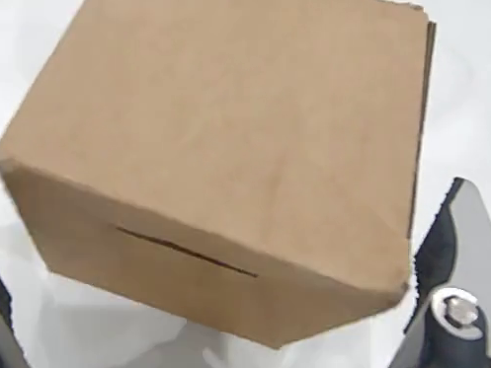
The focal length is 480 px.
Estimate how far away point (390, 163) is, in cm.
9.6
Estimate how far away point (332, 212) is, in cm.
8.8
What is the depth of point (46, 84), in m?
0.091
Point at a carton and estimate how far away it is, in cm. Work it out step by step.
Position in the image: (224, 123)
Edges: (42, 67), (413, 206)
Apparent size = √((413 - 42)² + (206 - 67)²) = 396 px
Real size ≈ 7.8 cm
Distance = focal length · real size / apparent size = 480 · 7.8 / 396 = 9.5 cm
